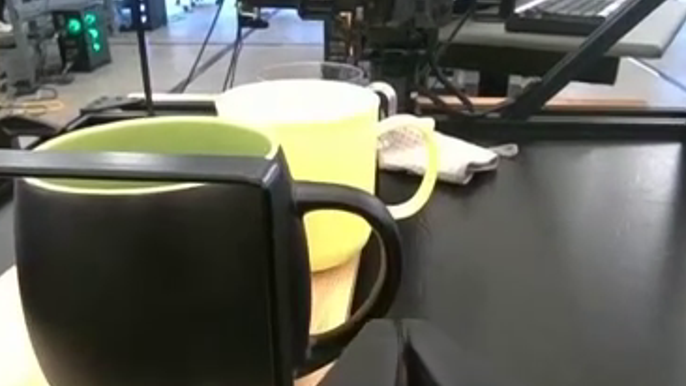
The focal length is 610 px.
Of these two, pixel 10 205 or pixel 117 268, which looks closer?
pixel 117 268

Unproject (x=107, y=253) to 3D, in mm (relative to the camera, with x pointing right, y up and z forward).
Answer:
(-73, -19, 188)

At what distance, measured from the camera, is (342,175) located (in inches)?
13.18

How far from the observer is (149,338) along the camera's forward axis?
0.195 metres

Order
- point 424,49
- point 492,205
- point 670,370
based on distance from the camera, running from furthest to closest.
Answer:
point 424,49
point 492,205
point 670,370

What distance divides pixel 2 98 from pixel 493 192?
4.144 m

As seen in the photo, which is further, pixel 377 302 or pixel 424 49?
pixel 424 49

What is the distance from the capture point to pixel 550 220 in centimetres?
51.9

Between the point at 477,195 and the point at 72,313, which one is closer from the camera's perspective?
the point at 72,313

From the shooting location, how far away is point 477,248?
0.473 metres

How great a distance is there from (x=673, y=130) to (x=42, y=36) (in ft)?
15.444

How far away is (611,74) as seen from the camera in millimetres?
931

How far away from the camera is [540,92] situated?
740 mm

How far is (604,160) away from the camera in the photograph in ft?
2.150

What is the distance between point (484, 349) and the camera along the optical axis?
0.357 m

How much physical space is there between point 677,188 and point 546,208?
5.86 inches

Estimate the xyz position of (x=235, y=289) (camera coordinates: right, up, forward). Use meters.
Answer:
(-0.035, -0.032, 0.198)

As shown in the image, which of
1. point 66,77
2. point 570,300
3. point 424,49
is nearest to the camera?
point 570,300

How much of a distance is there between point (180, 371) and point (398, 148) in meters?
0.455

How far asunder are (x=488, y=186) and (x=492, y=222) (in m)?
0.078

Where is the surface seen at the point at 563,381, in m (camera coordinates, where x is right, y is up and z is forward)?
(0.124, -0.106, 0.332)

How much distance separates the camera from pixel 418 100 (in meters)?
0.765

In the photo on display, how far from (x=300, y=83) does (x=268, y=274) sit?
0.649ft
